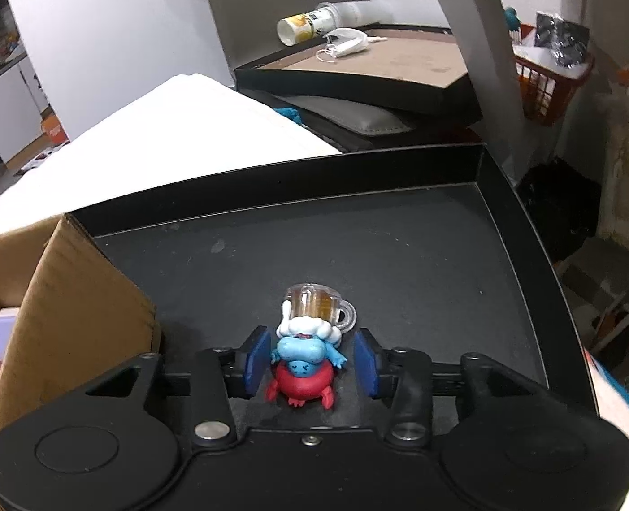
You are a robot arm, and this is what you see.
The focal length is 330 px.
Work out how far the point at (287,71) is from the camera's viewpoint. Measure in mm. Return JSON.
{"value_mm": 396}
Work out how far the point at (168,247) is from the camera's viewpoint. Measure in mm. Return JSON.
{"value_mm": 227}
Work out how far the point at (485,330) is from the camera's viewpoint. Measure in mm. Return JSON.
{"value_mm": 156}
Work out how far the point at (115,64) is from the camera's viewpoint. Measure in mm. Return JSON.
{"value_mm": 1061}
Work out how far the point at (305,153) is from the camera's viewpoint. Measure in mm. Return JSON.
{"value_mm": 279}
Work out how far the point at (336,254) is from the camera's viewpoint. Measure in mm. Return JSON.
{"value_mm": 200}
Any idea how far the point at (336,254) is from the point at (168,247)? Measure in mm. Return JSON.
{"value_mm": 123}
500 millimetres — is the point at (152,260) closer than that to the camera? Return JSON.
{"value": true}
